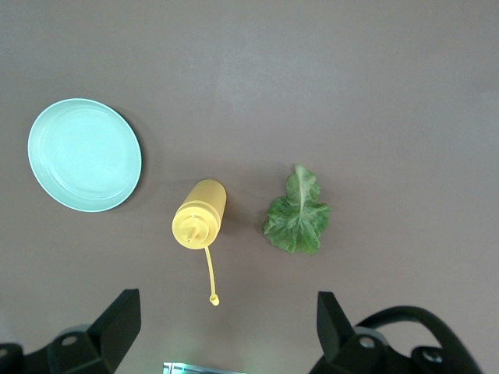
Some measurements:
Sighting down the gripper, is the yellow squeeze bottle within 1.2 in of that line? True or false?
false
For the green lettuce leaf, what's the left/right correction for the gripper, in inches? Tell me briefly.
Just about 3.8 in to the right.
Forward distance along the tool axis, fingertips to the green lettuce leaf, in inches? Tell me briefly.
15.0 in in the pointing direction.
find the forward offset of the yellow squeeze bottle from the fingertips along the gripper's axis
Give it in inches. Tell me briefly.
9.2 in ahead.
